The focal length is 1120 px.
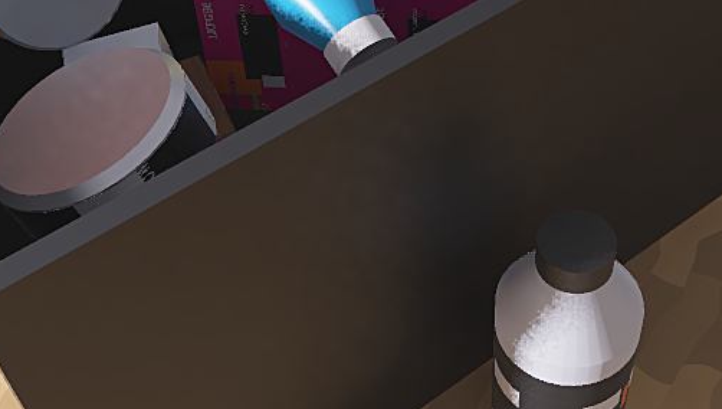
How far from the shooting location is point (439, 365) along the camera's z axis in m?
0.512

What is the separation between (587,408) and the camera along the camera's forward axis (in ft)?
1.493

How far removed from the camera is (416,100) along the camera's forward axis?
376 millimetres

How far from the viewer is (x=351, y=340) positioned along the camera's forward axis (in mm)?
450

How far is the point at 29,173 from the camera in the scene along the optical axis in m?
0.420

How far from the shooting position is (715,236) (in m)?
0.580

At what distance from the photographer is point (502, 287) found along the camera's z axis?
0.451 meters

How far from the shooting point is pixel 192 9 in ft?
2.246

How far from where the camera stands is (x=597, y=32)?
0.419m
